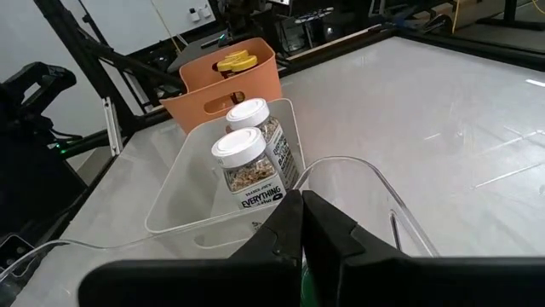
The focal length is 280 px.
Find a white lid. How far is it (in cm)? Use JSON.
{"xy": [239, 147], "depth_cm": 20.6}
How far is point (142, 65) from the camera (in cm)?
67.5
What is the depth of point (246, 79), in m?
0.36
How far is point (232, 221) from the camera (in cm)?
21.5
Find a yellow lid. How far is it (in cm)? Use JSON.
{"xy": [239, 65], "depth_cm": 49.5}
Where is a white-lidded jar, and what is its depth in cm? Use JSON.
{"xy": [252, 177], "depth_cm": 21.9}
